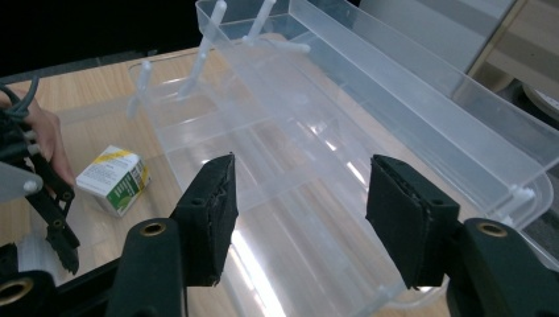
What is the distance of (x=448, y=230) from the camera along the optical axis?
0.070 m

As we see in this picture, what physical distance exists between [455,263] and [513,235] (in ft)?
0.044

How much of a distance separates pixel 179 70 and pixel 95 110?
0.761 feet

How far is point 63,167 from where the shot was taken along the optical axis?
21.2 centimetres

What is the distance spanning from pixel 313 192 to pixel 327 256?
86 millimetres

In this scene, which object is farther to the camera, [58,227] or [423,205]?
[58,227]

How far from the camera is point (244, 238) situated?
1.068ft

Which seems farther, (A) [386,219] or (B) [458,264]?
(A) [386,219]

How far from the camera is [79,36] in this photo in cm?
75.6

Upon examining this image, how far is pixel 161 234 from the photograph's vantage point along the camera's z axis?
6.3 cm

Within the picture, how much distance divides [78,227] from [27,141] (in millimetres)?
166

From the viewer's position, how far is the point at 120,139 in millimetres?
405

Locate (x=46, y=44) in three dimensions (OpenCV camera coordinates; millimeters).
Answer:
(-595, -292, 729)

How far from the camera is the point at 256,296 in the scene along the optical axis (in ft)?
0.941

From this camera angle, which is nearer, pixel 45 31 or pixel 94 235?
pixel 94 235

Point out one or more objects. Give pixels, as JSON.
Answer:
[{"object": "stepped trays", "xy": [277, 151]}]

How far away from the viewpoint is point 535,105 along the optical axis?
1.441 meters

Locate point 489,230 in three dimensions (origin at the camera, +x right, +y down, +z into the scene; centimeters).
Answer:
(4.9, 1.7, 6.6)
